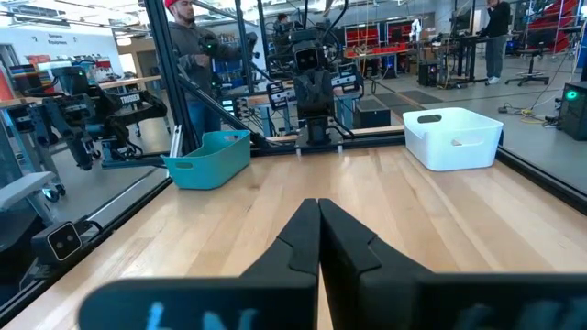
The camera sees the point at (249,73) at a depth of 2.08 meters.
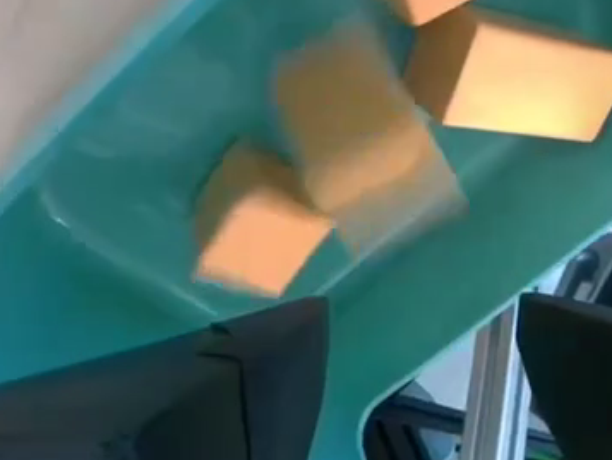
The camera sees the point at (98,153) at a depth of 0.17 meters.
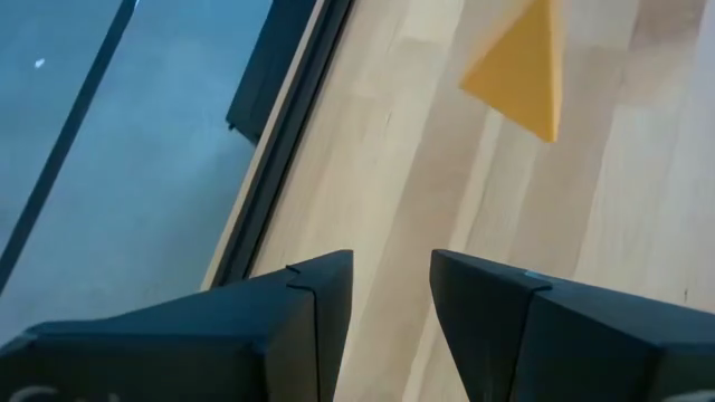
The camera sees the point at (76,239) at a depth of 1.23 meters.
